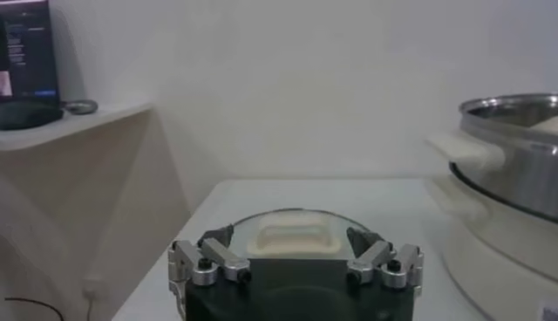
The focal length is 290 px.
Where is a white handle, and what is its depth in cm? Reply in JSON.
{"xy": [475, 153], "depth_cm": 27.0}
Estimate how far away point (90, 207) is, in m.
0.84
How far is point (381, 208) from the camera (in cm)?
55.8
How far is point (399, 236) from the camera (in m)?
0.47
